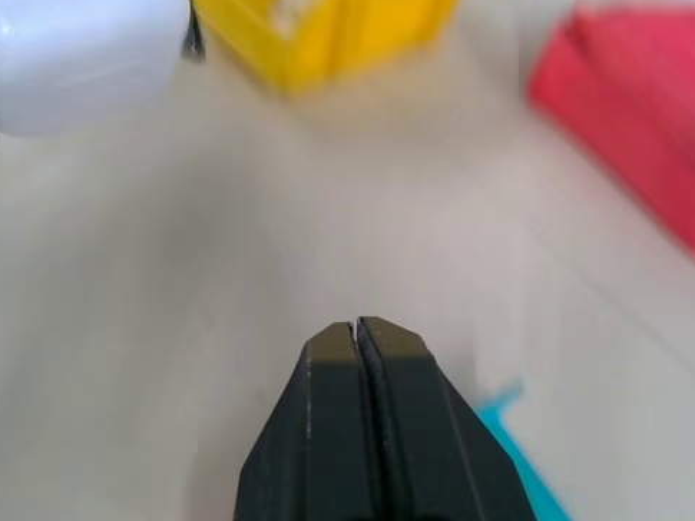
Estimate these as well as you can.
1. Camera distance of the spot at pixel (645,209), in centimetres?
37.1 centimetres
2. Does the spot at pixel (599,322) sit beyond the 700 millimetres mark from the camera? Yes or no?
No
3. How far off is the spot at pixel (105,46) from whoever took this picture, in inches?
4.7 inches
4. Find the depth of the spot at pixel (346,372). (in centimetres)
7.1 centimetres
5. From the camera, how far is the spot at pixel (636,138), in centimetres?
38.2 centimetres
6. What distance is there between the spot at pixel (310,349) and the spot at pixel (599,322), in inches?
10.5 inches
